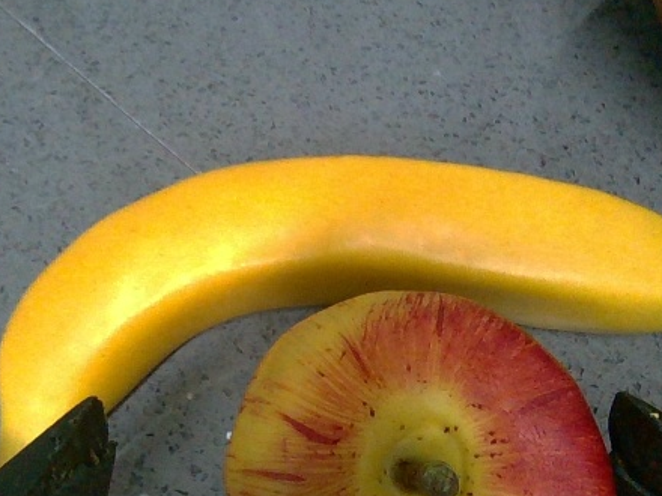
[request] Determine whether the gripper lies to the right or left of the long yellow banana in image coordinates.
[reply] right
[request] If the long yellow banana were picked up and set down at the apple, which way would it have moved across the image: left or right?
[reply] right
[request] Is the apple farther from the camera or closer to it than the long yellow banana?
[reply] closer
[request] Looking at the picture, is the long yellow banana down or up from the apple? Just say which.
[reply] up
